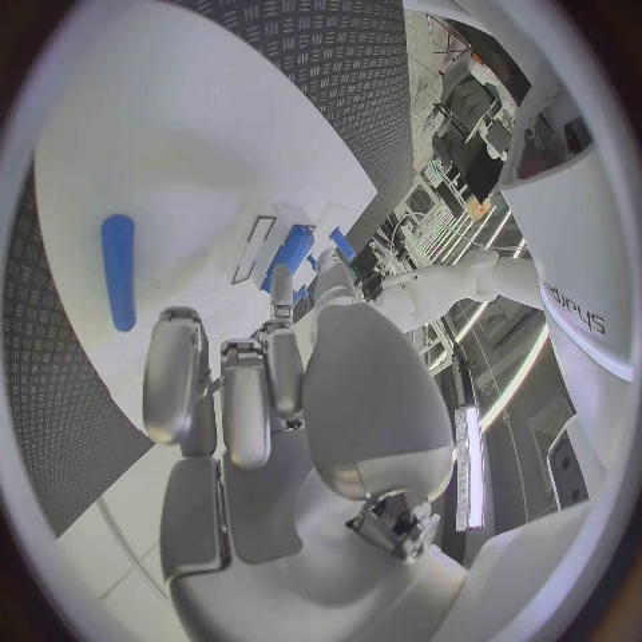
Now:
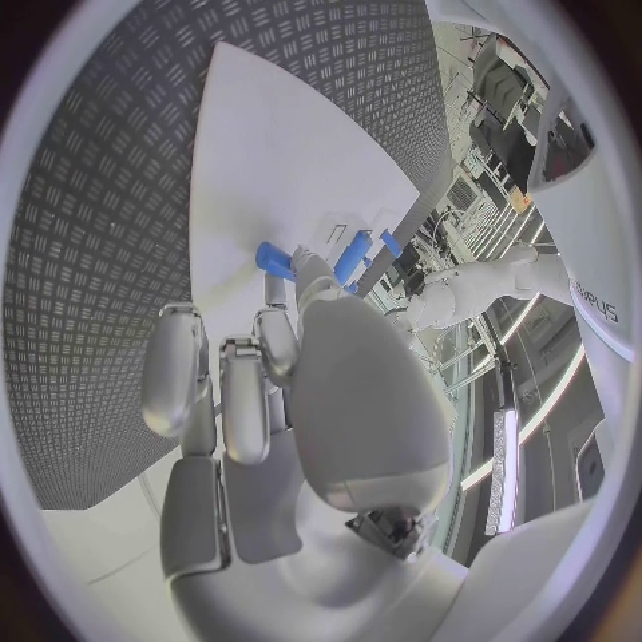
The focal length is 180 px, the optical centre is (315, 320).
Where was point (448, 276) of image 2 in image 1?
[407, 279]
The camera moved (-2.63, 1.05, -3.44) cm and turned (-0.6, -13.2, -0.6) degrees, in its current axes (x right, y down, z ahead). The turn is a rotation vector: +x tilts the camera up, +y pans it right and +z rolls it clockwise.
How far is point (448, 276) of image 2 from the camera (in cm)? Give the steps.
Same point in image 1: (407, 279)
Lens distortion: too large to triangulate
Depth ≈ 34.5 cm
